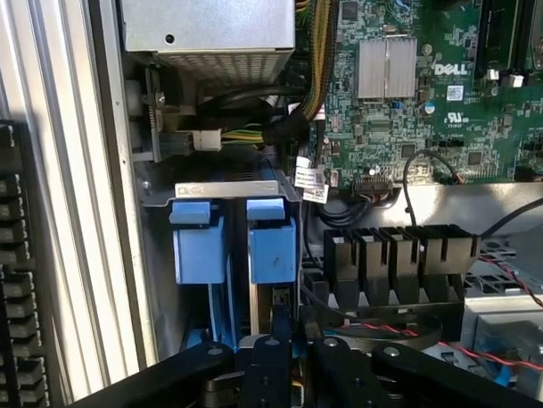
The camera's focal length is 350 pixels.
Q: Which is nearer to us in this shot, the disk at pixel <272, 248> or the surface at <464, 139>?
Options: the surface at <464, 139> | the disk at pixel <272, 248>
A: the disk at pixel <272, 248>
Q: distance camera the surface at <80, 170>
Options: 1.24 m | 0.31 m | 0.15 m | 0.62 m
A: 0.31 m
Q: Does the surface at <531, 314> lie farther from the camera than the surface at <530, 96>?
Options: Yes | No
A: No
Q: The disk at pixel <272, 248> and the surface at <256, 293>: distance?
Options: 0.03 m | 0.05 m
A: 0.03 m
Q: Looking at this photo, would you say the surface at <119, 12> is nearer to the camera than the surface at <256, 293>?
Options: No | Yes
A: Yes
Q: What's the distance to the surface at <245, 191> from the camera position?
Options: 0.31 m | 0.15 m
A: 0.15 m
